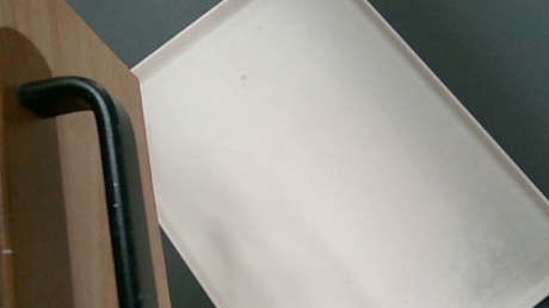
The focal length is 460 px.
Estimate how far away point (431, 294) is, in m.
0.371
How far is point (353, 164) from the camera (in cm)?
39.4
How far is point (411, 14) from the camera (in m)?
0.410
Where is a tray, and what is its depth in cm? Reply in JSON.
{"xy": [356, 226], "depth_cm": 38.6}
